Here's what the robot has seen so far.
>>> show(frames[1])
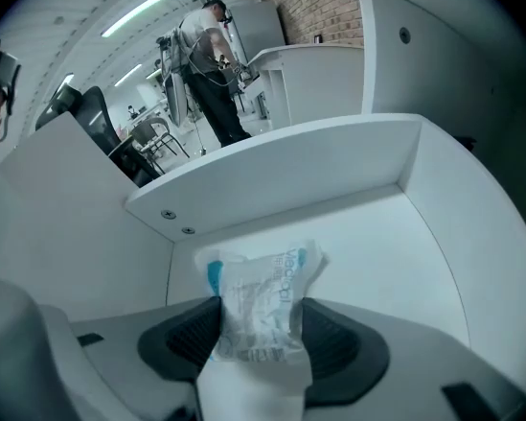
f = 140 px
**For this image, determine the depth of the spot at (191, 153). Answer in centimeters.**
about 175 cm

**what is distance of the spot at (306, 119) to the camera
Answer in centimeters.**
about 64 cm

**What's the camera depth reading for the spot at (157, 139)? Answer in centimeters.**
about 134 cm

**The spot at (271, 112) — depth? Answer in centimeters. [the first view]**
about 128 cm

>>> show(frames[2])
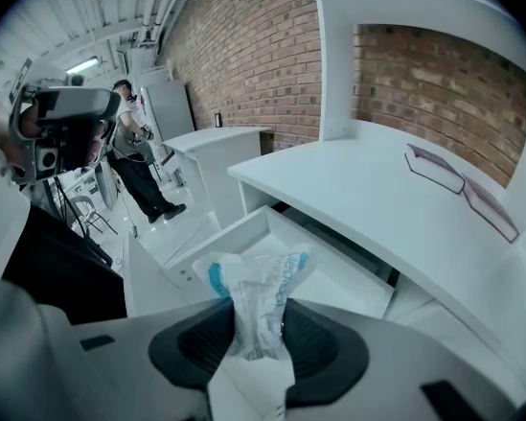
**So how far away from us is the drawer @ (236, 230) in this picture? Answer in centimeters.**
about 26 cm

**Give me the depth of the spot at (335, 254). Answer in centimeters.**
about 20 cm

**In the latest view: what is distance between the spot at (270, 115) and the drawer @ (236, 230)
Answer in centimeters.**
about 94 cm

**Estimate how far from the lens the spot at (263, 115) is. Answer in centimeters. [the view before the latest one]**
about 184 cm

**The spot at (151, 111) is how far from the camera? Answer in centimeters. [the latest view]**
about 136 cm

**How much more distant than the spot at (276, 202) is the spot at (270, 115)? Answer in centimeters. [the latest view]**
about 56 cm

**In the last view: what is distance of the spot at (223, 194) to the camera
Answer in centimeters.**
about 92 cm

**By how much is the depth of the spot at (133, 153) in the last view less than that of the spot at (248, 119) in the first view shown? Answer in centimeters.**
99 cm

